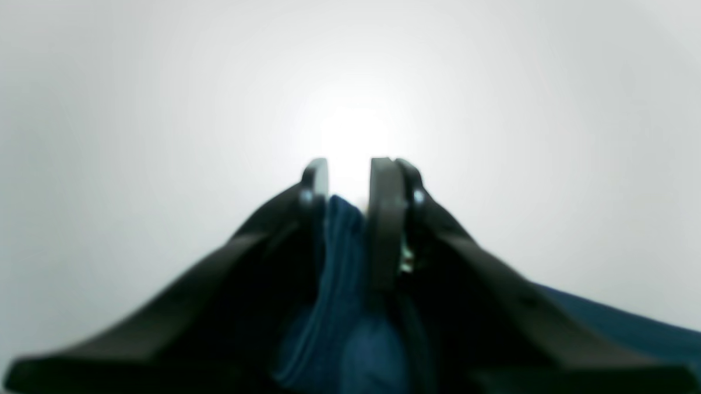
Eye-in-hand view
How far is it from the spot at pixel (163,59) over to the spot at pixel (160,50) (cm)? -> 0.6 centimeters
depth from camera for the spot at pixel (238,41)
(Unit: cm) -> 16.7 centimeters
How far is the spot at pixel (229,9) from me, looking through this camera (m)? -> 0.173 meters
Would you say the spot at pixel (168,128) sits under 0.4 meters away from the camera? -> Yes
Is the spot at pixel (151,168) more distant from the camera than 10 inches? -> No
